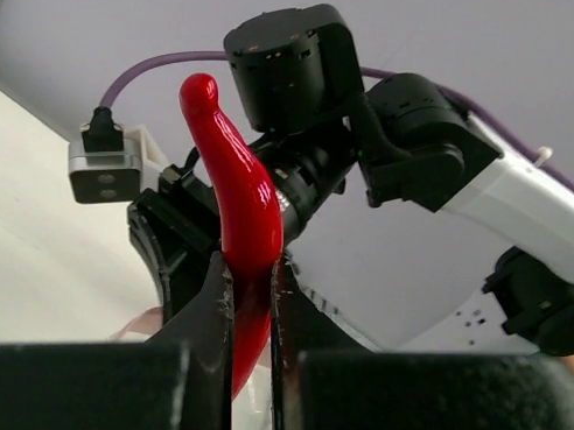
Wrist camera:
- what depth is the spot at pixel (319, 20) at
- roughly 0.269 metres
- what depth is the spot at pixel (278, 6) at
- roughly 0.646 metres
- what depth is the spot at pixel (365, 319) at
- roughly 0.908 metres
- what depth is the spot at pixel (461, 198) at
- roughly 0.378 metres
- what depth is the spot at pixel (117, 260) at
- roughly 0.639 metres
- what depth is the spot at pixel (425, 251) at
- roughly 0.813 metres
